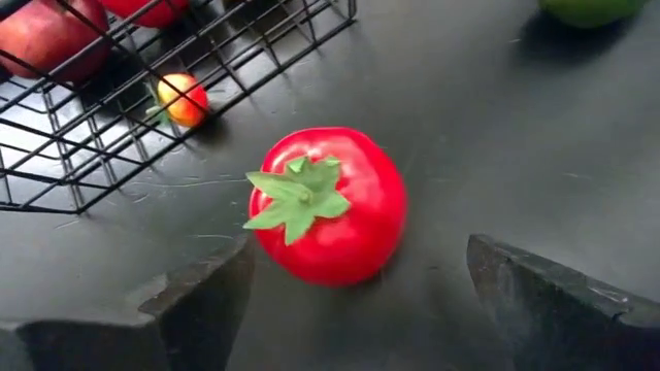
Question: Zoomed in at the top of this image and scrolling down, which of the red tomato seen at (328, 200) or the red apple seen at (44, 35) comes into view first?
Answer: the red apple

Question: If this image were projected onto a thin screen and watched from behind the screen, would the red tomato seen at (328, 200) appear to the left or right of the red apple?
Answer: left

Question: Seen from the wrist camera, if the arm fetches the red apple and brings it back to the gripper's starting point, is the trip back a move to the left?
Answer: no

